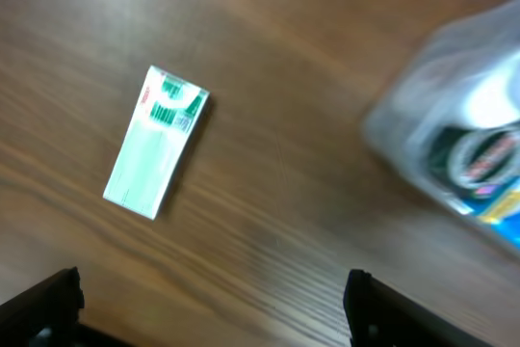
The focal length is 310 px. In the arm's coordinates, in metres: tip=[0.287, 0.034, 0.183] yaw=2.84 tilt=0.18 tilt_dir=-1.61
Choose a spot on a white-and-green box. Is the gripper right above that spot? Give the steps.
White-and-green box: at (171, 100)
Where the gripper would land: (223, 150)
Gap right in the picture ≈ -0.041 m
Gap up in the picture ≈ 0.046 m
Picture right, in the arm's axes = (cos(yaw), sin(yaw)) = (cos(2.84), sin(2.84)) = (-0.955, 0.297)
Picture up, in the arm's axes = (-sin(yaw), cos(yaw)) = (-0.297, -0.955)
Move = gap right * picture right + gap up * picture up = -0.041 * (-0.955, 0.297) + 0.046 * (-0.297, -0.955) = (0.025, -0.056) m
Goal = tip + move = (0.287, 0.034) + (0.025, -0.056) = (0.312, -0.022) m
Length of the move = sqrt(0.025^2 + (-0.056)^2) = 0.061 m
Lined up (within 0.02 m)? 0.061 >= 0.02, so no
